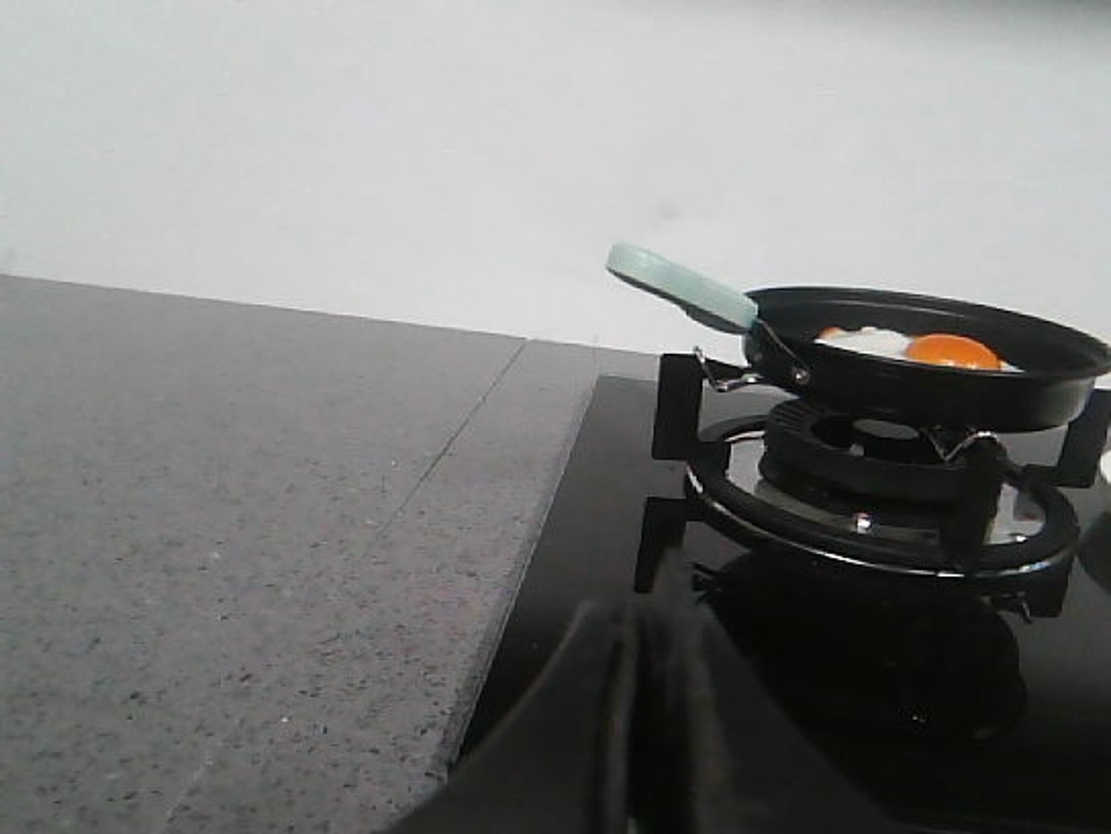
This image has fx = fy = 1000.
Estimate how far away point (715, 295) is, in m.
0.371
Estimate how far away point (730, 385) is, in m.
0.439
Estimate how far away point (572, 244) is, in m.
0.715
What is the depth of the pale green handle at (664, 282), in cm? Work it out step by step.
Real size ≈ 6.1 cm
Endpoints: (609, 257), (752, 322)
Size in the image = √((752 − 609)² + (322 − 257)²) = 157 px
Distance from the camera = focal length × real size ÷ size in the image = 1000 × 6.1 ÷ 157 = 38.9 cm
